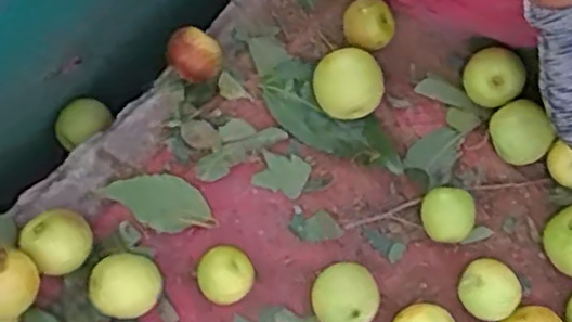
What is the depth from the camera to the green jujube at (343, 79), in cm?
43.1
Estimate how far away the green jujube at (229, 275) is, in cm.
41.1
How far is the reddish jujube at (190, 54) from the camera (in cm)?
43.8
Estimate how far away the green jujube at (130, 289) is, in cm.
40.4
